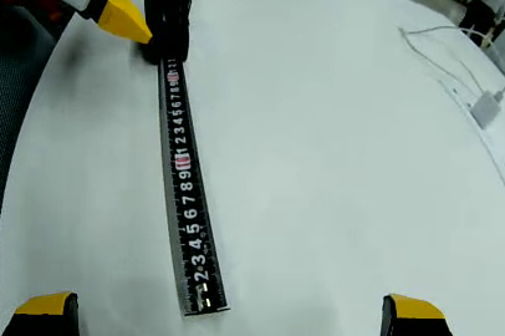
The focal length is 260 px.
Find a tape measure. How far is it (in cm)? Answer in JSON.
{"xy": [200, 291], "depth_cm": 13.5}
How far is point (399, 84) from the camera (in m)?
0.283
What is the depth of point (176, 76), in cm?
23.0
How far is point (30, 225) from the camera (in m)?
0.153
